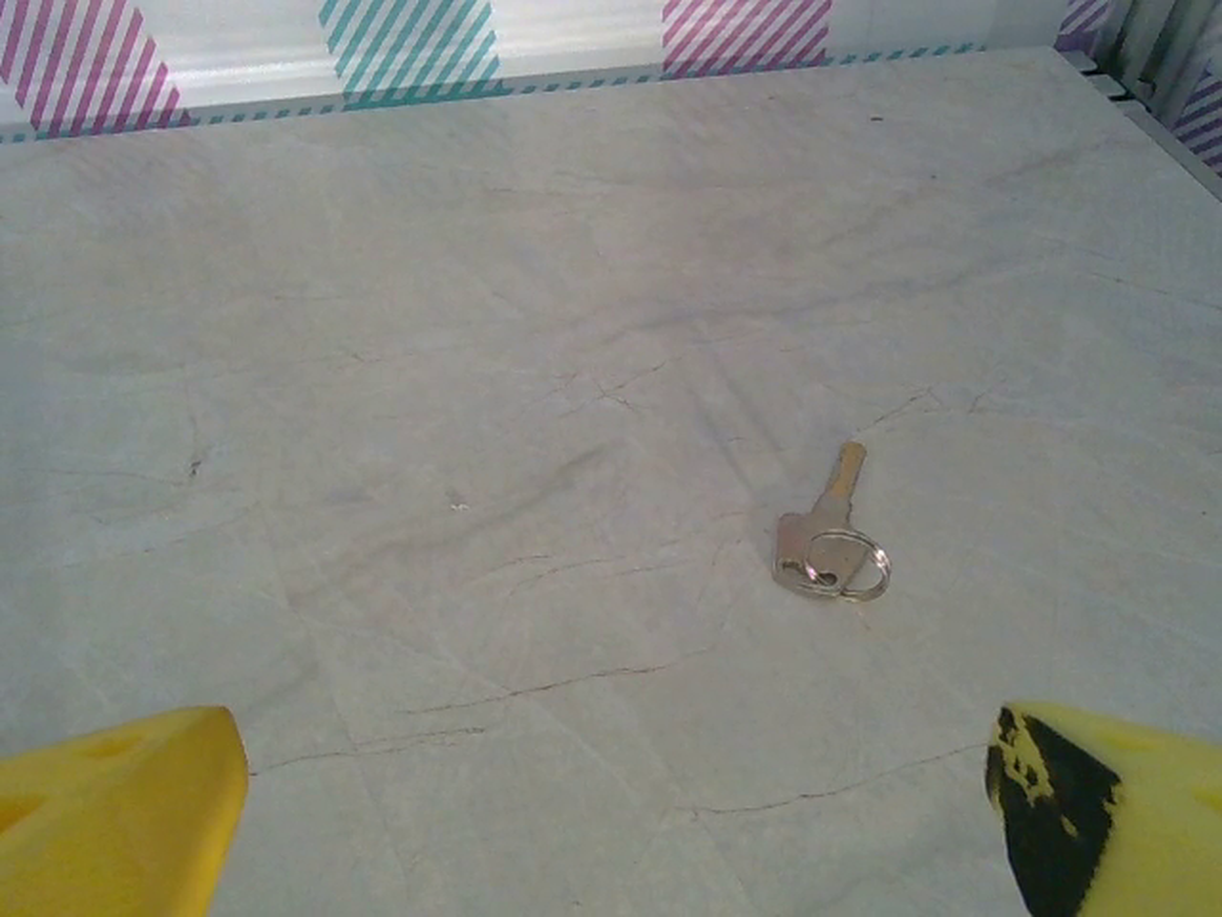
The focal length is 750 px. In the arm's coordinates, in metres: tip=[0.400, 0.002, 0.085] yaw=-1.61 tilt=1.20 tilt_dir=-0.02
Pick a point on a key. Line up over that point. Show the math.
Key: at (816, 562)
Spot straight below the gripper: (634, 890)
Error right in the image ≈ 0.049 m
Error up in the image ≈ 0.074 m
Image right, in the arm's axes = (cos(yaw), sin(yaw)) = (cos(-1.61), sin(-1.61)) = (-0.039, -0.999)
Image up, in the arm's axes = (-sin(yaw), cos(yaw)) = (0.999, -0.039)
Move = error right · image right + error up · image up = 0.049 · (-0.039, -0.999) + 0.074 · (0.999, -0.039) = (0.072, -0.052) m
Target = tip + move = (0.400, 0.002) + (0.072, -0.052) = (0.472, -0.050) m
Distance to move = √(0.072² + (-0.052)²) = 0.089 m
Lined up already (within 0.02 m)? 0.089 ≥ 0.02, so no
